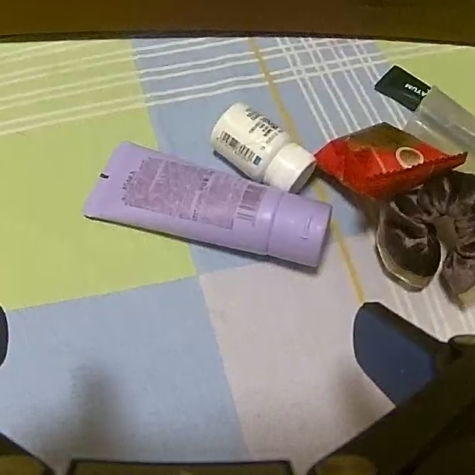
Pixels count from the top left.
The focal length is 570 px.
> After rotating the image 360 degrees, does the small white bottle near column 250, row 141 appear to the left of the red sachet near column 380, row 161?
yes
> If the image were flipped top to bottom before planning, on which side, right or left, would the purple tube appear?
left
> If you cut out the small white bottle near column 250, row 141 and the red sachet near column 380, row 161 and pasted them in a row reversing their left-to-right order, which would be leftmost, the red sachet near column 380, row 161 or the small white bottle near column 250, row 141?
the red sachet
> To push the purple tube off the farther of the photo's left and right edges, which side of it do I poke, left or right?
left
